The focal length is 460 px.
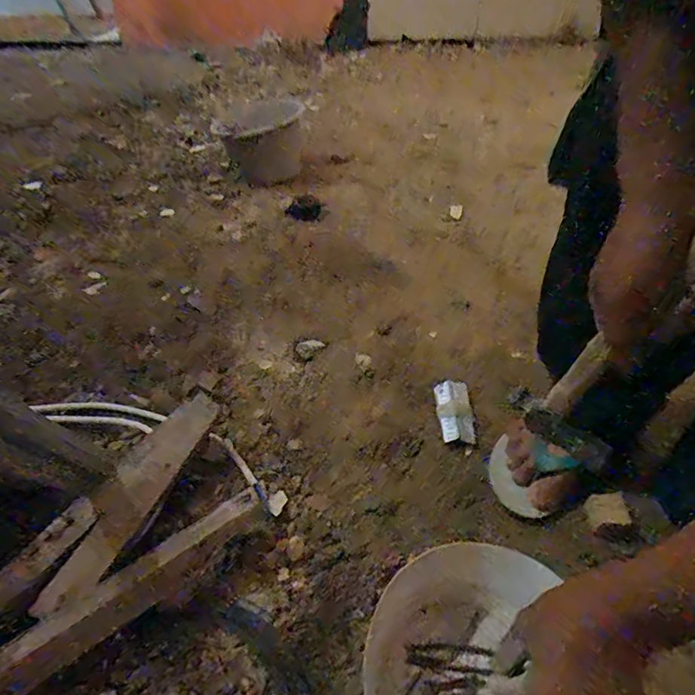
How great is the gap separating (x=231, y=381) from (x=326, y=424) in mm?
172

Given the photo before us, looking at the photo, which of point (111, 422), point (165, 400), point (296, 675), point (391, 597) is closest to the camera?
point (296, 675)

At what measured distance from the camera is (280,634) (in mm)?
493

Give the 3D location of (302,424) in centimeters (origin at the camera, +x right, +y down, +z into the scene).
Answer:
(-6.9, 11.8, 70.0)

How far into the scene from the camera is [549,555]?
53.4 cm

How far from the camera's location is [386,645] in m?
0.479

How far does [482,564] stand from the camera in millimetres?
536

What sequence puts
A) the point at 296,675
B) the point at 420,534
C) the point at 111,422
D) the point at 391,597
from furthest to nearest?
1. the point at 111,422
2. the point at 420,534
3. the point at 391,597
4. the point at 296,675

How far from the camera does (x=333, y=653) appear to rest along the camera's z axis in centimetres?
48.0

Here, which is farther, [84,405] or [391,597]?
[84,405]

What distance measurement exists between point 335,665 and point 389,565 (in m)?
0.118

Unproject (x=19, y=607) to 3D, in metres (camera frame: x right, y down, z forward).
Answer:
(-0.338, 0.268, 0.472)

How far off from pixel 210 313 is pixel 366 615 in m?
0.535

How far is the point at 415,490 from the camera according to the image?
0.616 m

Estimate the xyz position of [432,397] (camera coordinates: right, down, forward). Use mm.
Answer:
(134, 79, 721)

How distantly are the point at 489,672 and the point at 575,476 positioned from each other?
10.10 inches

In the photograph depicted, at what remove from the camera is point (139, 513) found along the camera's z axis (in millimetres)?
546

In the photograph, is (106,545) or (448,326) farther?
(448,326)

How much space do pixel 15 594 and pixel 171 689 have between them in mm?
189

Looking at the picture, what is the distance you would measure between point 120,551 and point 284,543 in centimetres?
18.7

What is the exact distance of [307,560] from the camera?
55.0 centimetres

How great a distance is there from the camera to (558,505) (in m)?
0.573

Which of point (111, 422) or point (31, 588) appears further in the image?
point (111, 422)
